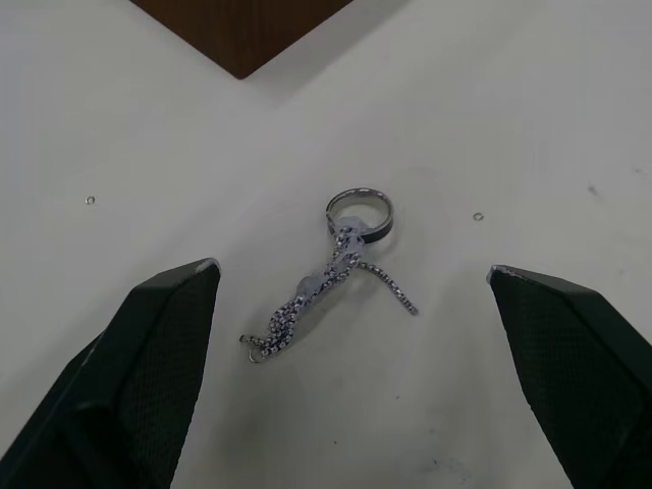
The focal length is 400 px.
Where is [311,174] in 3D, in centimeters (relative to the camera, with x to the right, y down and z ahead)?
(-0.5, -2.5, 14.4)

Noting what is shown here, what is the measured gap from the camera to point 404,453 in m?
0.105

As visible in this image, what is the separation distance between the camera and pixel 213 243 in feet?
0.428

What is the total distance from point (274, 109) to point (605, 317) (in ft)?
0.434

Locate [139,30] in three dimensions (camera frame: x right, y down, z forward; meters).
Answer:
(-0.084, -0.098, 0.178)

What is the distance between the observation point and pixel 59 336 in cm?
11.8

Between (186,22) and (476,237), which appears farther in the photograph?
(186,22)

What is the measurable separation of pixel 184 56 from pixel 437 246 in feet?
0.441

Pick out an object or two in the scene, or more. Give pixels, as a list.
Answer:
- short chain (342, 261)

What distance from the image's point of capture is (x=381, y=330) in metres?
0.120

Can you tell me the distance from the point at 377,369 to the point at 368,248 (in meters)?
0.038

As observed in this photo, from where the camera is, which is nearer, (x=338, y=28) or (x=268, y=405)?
(x=268, y=405)

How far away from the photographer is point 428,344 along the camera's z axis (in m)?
0.118

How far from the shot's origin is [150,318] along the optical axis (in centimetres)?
6.6

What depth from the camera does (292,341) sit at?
118mm

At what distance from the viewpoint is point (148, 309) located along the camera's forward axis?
0.224ft

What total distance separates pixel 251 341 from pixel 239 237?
35 millimetres
